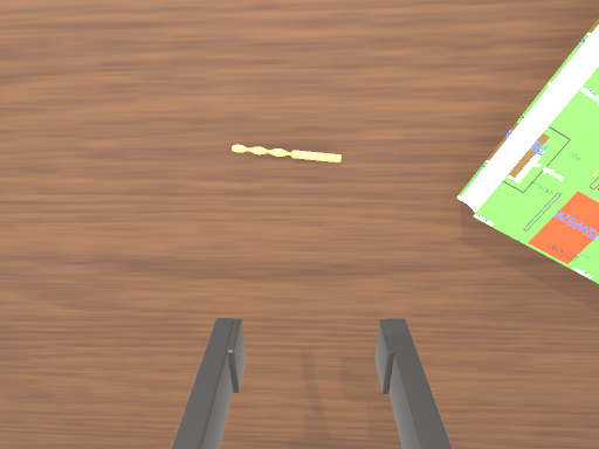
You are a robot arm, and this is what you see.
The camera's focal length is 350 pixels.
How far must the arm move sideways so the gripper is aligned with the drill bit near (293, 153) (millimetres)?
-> Left 10 millimetres
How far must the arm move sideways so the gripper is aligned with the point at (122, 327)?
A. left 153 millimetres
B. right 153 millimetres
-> A. left 153 millimetres
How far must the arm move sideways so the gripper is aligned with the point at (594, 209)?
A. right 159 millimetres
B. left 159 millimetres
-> A. right 159 millimetres
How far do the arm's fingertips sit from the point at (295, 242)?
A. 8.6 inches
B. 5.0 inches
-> B. 5.0 inches
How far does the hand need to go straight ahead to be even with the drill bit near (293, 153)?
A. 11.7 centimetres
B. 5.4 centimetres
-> A. 11.7 centimetres
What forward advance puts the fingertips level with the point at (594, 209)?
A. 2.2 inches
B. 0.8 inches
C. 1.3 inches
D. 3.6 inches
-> D. 3.6 inches
